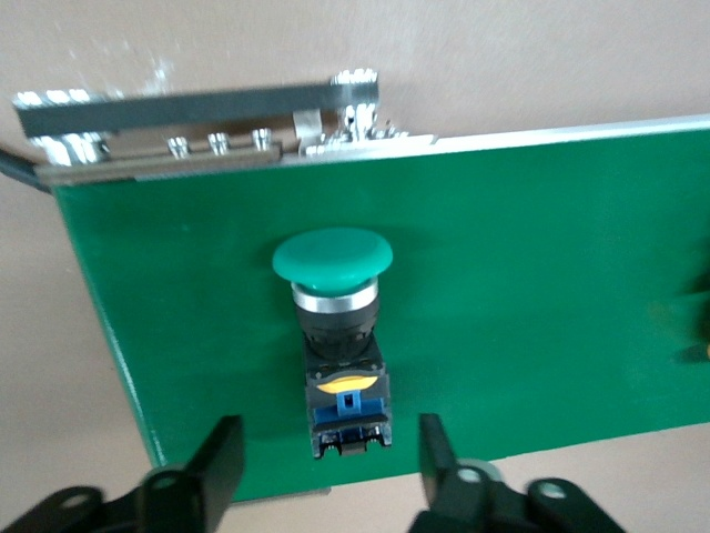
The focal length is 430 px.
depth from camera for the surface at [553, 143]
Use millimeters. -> Somewhere near 153 millimeters.
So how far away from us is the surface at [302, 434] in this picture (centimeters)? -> Looks like 18.8 centimeters.
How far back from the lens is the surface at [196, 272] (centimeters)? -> I'd say 15.7 centimeters.
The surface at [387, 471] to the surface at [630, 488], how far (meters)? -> About 0.261 meters, straight-line.
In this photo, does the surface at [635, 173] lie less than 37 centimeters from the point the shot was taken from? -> Yes.
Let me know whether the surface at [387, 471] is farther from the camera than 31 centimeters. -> No.
